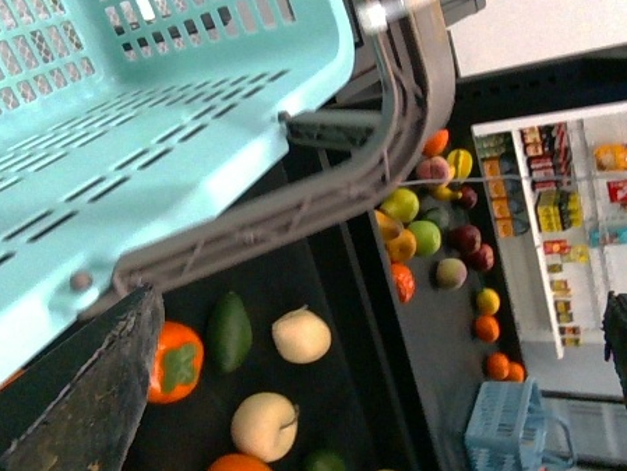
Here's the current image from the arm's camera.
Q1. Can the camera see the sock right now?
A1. no

